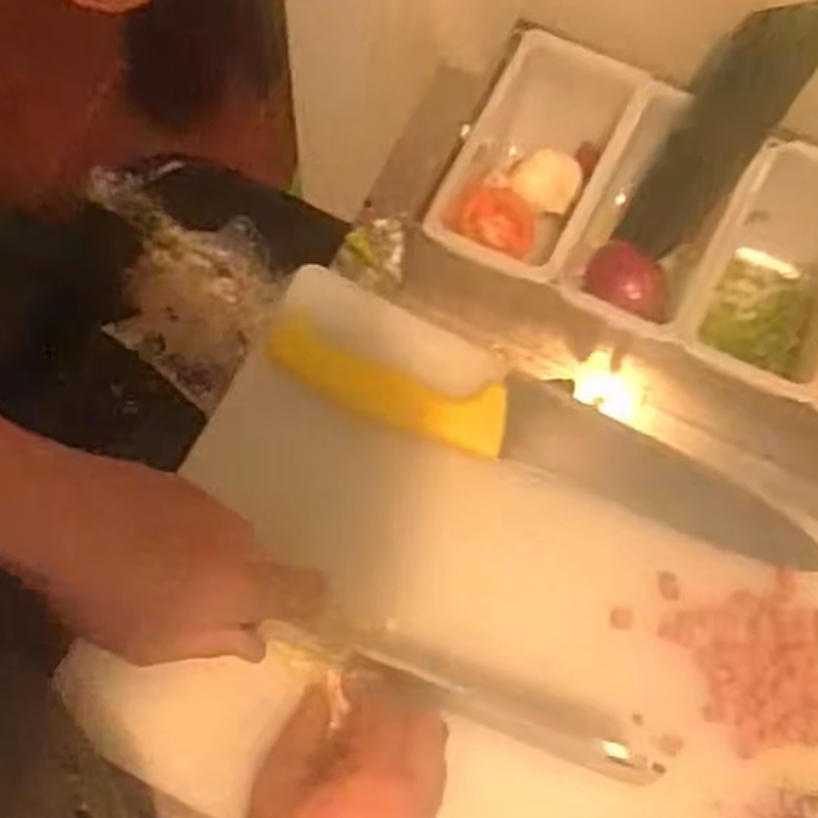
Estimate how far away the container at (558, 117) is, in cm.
55.3
